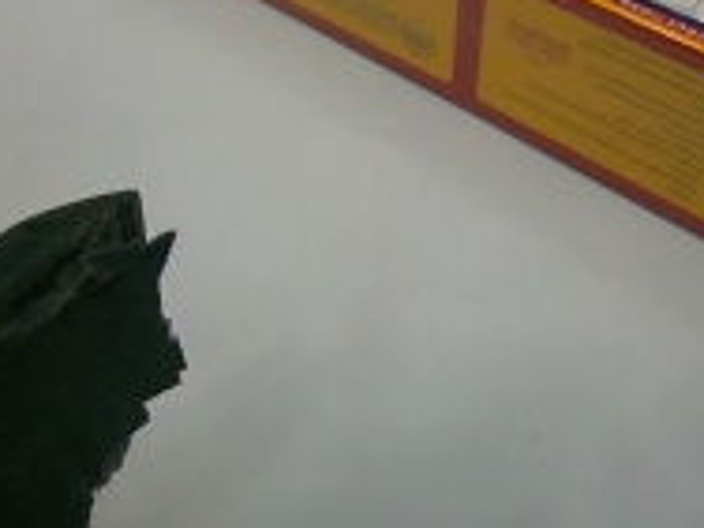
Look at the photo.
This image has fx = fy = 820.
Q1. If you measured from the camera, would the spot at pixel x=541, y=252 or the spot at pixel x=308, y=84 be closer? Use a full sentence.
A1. The spot at pixel x=541, y=252 and the spot at pixel x=308, y=84 differ in depth, and the closer of them is the spot at pixel x=541, y=252.

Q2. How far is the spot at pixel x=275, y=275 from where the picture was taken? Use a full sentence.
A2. From the viewpoint of this photo, the spot at pixel x=275, y=275 is 20.6 centimeters away.

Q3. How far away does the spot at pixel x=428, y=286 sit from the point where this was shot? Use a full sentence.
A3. The spot at pixel x=428, y=286 has a depth from the camera of 20.2 centimeters.

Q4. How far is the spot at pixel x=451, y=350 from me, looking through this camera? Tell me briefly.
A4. The depth of the spot at pixel x=451, y=350 is 19.0 centimeters.

